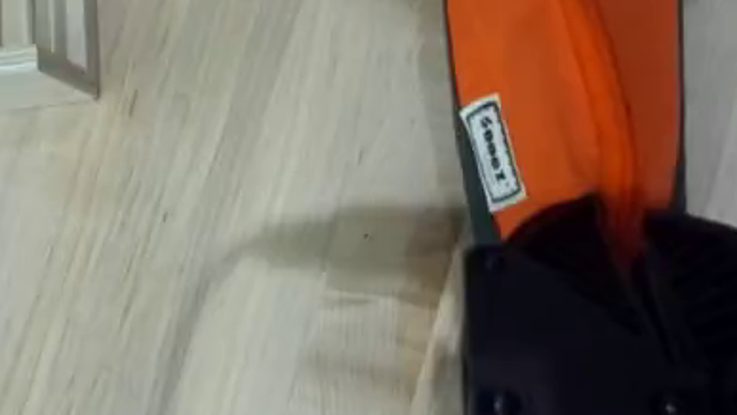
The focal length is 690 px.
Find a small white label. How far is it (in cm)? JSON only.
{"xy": [482, 113], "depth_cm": 23.5}
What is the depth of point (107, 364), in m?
0.274
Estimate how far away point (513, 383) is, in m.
0.109
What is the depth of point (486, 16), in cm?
22.5
